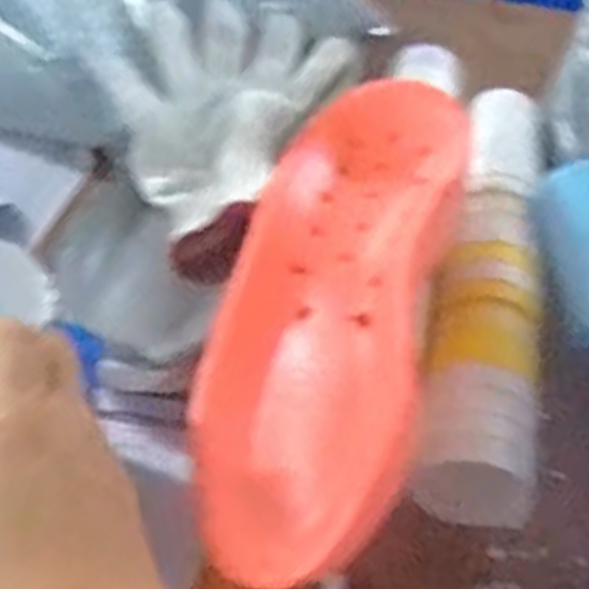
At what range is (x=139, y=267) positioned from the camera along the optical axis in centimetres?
54.6

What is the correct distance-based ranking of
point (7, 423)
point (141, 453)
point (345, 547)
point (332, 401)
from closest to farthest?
point (7, 423)
point (345, 547)
point (332, 401)
point (141, 453)

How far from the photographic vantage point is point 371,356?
465mm

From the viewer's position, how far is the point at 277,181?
0.55 meters

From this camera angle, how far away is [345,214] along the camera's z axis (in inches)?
20.88

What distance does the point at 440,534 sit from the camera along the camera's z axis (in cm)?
48.7

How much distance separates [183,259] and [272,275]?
6.2 centimetres

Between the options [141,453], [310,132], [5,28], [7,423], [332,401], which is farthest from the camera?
[5,28]

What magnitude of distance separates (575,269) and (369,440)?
204mm

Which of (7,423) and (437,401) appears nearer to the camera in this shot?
(7,423)

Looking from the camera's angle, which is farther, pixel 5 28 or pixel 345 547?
pixel 5 28

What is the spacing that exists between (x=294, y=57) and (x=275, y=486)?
1.123ft

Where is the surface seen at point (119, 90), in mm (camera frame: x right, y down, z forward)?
(-118, -137, 639)

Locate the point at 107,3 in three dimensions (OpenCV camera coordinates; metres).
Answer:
(-0.118, -0.184, 0.605)

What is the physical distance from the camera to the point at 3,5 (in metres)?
0.67

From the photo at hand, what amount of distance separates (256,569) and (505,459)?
5.74 inches

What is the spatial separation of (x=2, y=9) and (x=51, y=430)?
45.0 cm

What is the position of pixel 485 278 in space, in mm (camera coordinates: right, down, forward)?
(112, -9, 541)

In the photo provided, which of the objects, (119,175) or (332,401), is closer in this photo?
(332,401)

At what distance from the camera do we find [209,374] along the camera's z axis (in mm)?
488

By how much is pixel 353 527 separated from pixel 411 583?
0.08 m

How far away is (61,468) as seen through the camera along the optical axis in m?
0.29

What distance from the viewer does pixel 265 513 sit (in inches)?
16.93
